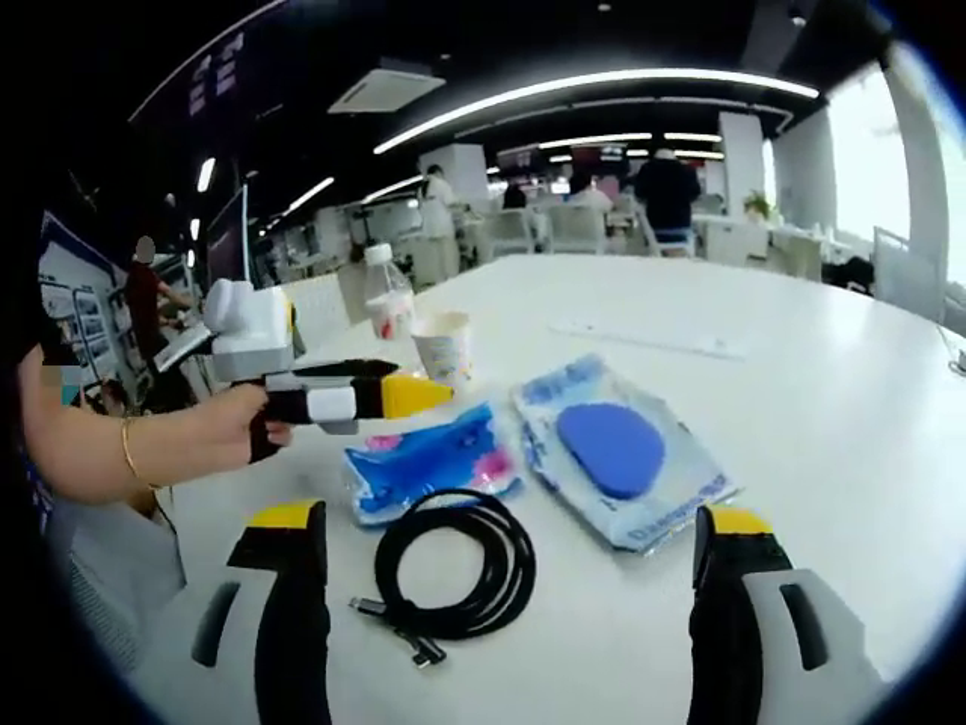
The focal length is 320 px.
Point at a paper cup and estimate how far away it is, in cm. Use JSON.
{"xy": [447, 343], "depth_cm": 31.9}
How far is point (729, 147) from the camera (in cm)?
323.6
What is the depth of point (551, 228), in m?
2.568
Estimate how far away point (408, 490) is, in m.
0.231
